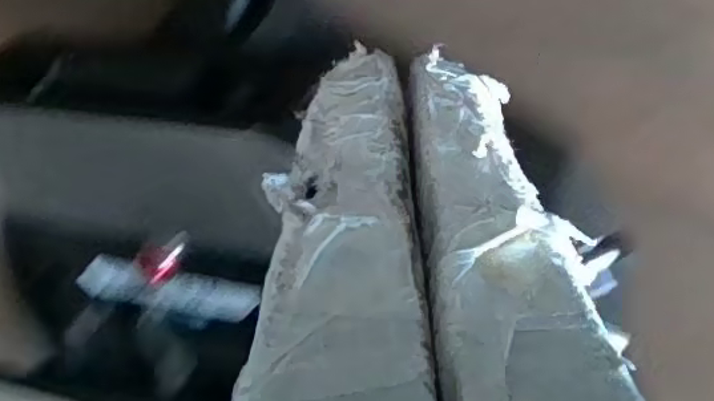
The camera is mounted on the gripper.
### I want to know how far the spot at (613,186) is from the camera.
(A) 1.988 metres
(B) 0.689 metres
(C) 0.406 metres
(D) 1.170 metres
B

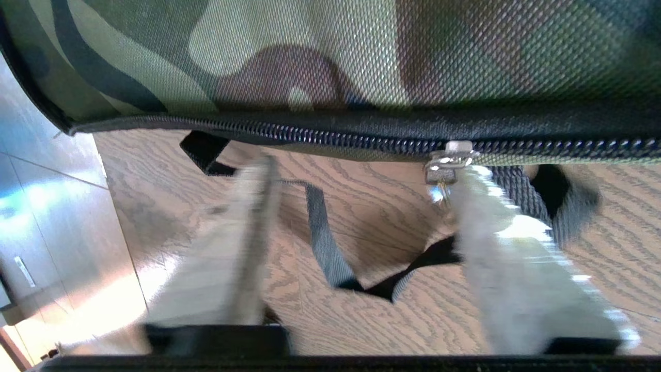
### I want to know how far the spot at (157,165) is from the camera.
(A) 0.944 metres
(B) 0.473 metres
B

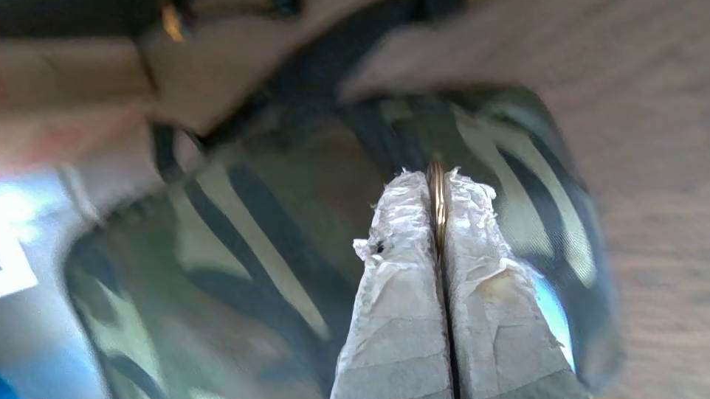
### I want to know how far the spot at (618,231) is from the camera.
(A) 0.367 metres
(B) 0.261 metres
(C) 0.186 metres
B

